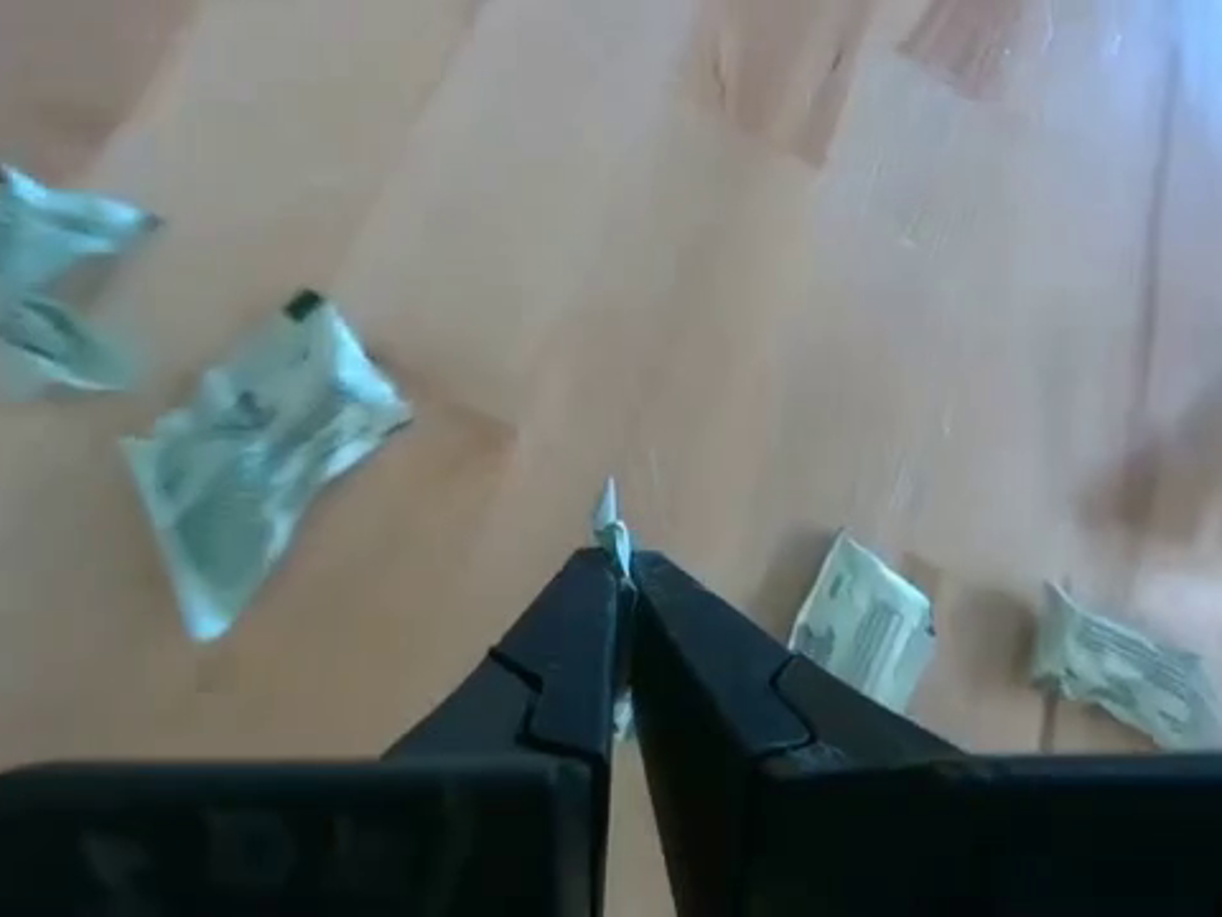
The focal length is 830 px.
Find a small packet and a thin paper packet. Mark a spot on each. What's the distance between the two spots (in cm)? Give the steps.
Small packet: pixel (39, 240), depth ~ 13.0 cm
Thin paper packet: pixel (294, 408), depth ~ 14.2 cm
Difference in the image plane ~ 4.5 cm
Depth difference = 14.2 - 13.0 = 1.2 cm
Total distance = sqrt(difference in the image plane**2 + depth difference**2) = sqrt(4.5**2 + 1.2**2) = 4.7 cm
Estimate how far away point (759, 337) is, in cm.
18.2
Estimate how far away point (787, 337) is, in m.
0.184
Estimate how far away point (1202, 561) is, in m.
0.206
